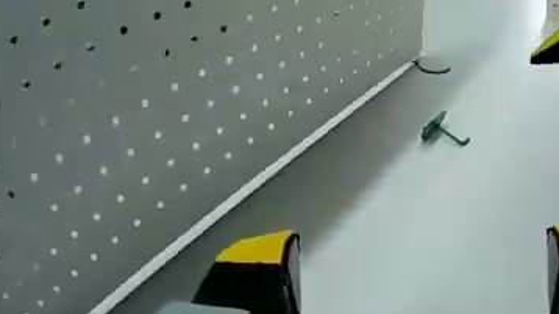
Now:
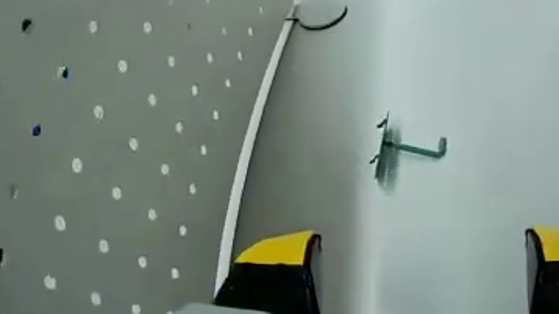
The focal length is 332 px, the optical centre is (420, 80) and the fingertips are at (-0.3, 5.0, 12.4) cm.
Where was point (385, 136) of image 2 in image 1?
[437, 121]
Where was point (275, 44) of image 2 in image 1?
[394, 71]
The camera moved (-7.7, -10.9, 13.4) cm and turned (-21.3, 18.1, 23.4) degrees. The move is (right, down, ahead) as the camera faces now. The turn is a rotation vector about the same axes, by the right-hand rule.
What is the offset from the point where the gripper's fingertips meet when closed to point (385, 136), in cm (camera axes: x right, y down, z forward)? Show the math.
In image 1: (437, 121)
Lens distortion: small
Without the rotation = (437, 121) rotated by (21.3, -18.1, -23.4) degrees = (321, 9)
Parallax in y = 9 − 136 = -127 px
Pixels from centre = 9 − 80 = -71 px
Depth = (focal length × move down − pixels from centre × move ahead) ÷ parallax = (332 × (-10.9) − (-71) × 13.4) ÷ (-127) = (-3618.8 − (-951.4)) ÷ (-127) = -2667.4 ÷ (-127) = 21.0 cm
Right of the camera = (x − centre x) × depth ÷ focal length = (385 − 420) × 21.0 ÷ 332 = -2.2 cm
Down from the camera = (y − centre y) × depth ÷ focal length = (136 − 80) × 21.0 ÷ 332 = 3.5 cm
From the fingertips = (right, down, depth) − fingertips = (-2.2, 3.5, 21.0) − (-0.3, 5.0, 12.4) = (-1.9, -1.5, 8.6) cm
If I closed now, would that point be between the fingertips? no
